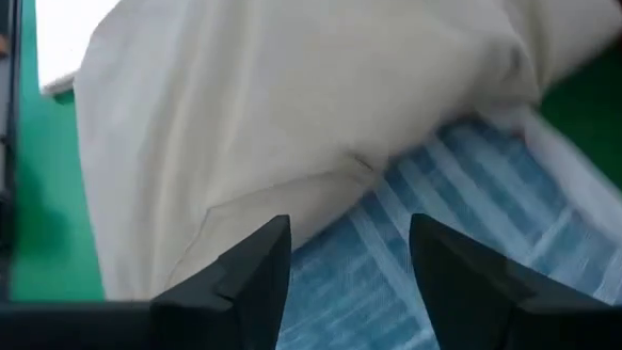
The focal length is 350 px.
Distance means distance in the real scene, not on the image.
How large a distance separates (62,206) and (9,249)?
0.208 feet

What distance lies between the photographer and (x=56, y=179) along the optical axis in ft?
1.107

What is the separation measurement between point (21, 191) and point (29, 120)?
79 millimetres

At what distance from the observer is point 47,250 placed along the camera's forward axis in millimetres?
318

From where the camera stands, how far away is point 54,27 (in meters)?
0.390

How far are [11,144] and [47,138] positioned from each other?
0.045 meters

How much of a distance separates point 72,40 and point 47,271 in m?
0.241

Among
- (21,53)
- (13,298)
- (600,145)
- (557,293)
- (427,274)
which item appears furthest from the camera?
(21,53)

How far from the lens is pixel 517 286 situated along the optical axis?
0.207 ft

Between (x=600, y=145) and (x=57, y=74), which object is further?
(x=57, y=74)

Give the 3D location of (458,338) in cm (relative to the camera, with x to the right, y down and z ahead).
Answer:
(3.3, 3.7, 7.8)

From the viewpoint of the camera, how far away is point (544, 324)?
0.053 meters

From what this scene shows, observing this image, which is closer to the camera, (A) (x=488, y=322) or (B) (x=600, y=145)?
(A) (x=488, y=322)

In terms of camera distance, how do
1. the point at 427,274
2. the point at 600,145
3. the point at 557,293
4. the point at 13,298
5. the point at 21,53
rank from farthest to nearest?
the point at 21,53, the point at 13,298, the point at 600,145, the point at 427,274, the point at 557,293

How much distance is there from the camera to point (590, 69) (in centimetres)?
24.1

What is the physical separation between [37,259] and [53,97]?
0.168 metres

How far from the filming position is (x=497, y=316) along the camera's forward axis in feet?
0.209

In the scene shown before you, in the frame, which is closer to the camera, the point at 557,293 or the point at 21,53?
the point at 557,293

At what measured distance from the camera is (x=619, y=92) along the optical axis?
0.761ft

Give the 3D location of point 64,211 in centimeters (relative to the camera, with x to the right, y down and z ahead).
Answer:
(-22.8, 3.4, 32.4)

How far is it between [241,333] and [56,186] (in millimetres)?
361

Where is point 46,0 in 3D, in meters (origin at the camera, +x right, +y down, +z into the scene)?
(-0.308, -0.203, 0.408)

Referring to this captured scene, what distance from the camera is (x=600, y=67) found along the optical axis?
0.240 metres
